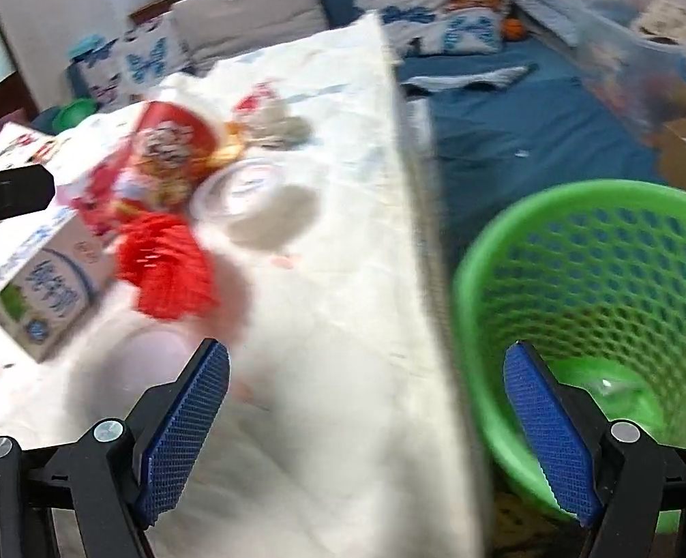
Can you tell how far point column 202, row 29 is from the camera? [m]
Relative to the camera, point column 202, row 29 sits at a depth of 1.413 m.
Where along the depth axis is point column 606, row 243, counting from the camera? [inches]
The distance between the lens and point column 606, row 243 is 12.3 in.
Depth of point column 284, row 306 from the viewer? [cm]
Point column 284, row 306 sits 24.3 cm from the camera.
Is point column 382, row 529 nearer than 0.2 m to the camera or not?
yep
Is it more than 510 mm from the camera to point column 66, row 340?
nope
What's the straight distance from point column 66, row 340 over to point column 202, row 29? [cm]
The actual distance between point column 66, row 340 and point column 202, row 29 is close to 159.0 cm.
